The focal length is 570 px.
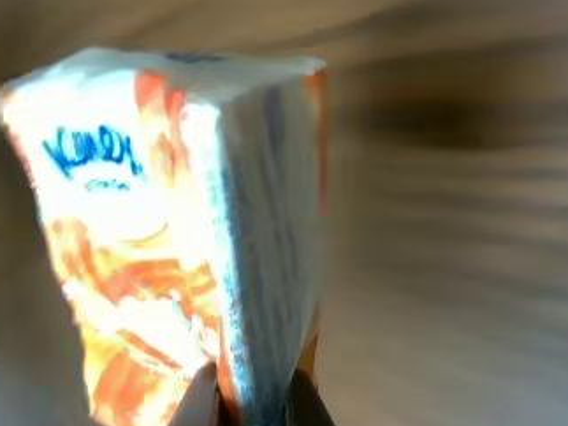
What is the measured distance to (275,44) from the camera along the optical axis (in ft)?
0.561

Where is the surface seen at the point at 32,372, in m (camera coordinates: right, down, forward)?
(-0.185, 0.117, 0.412)

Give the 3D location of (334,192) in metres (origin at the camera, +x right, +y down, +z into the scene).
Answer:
(0.014, -0.006, 0.167)

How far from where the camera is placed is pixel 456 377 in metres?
0.151

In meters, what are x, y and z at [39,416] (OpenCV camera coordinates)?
(-0.184, 0.152, 0.422)

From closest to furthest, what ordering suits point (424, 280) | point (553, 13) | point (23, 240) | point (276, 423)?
point (276, 423) → point (553, 13) → point (424, 280) → point (23, 240)

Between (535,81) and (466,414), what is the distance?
0.279 ft

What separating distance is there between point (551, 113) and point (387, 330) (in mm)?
74

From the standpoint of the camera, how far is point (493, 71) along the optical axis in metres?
0.127

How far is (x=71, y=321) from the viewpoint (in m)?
0.336

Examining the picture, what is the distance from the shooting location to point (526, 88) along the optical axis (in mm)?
122

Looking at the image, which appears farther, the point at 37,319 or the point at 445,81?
the point at 37,319

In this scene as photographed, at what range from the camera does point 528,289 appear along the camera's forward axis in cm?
13.2

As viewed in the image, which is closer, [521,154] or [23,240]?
[521,154]

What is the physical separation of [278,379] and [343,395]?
0.105m

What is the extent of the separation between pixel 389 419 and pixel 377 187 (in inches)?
2.73

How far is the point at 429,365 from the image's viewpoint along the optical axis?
0.156m

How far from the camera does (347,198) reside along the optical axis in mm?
164

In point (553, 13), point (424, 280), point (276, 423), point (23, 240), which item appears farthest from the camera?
point (23, 240)

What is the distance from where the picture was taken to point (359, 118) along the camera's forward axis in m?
0.155

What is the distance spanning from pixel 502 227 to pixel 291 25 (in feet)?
0.267

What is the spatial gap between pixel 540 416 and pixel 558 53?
82mm

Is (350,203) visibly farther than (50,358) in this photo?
No
